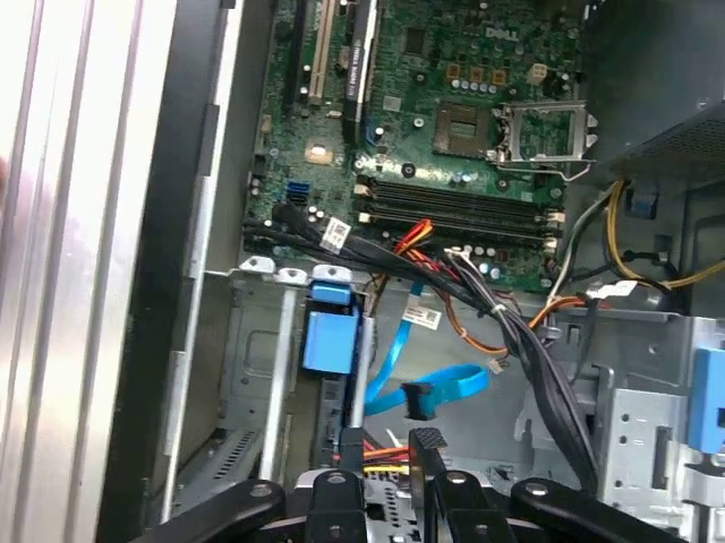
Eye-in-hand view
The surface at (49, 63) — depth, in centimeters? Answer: I'd say 36.2 cm.
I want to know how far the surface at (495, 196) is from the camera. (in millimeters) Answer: 352 mm from the camera.
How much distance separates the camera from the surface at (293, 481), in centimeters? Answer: Roughly 20.6 cm.
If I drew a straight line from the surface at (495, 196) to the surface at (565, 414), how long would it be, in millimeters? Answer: Around 175 mm.
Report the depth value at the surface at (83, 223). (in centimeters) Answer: Estimated at 35.9 cm.
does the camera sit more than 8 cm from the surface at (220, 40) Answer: yes
